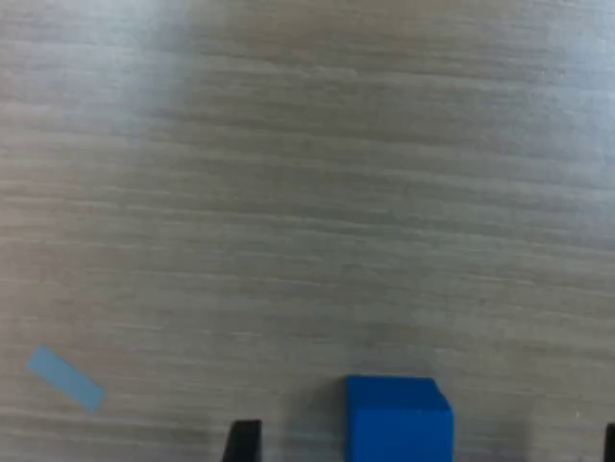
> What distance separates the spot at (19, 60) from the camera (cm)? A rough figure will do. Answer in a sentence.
The camera depth at the spot at (19, 60) is 16 centimeters.
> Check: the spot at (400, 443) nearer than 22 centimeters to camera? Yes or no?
yes
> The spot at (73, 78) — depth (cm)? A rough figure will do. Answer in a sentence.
The spot at (73, 78) appears at a camera distance of 16 centimeters.
